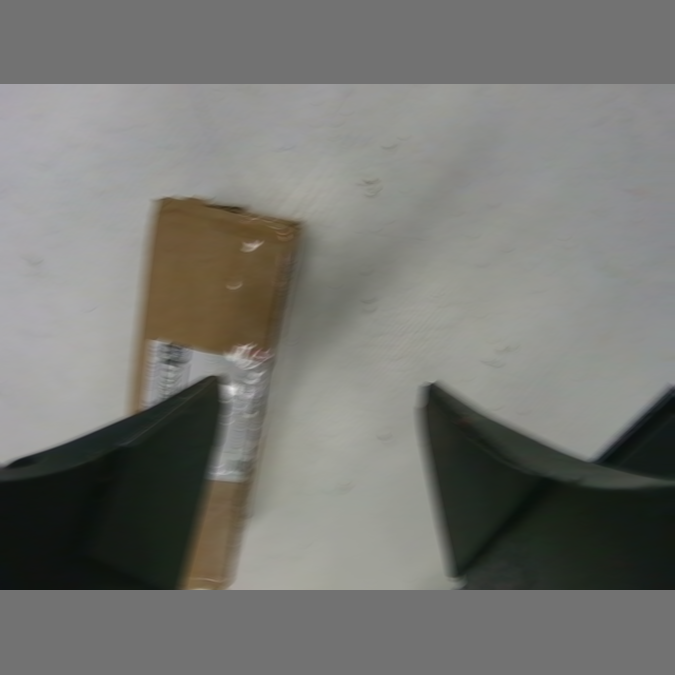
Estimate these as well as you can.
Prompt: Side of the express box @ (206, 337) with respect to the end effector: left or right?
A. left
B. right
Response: A. left

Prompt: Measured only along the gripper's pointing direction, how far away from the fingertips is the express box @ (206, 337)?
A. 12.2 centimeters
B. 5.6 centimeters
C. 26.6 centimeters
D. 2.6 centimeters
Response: B. 5.6 centimeters

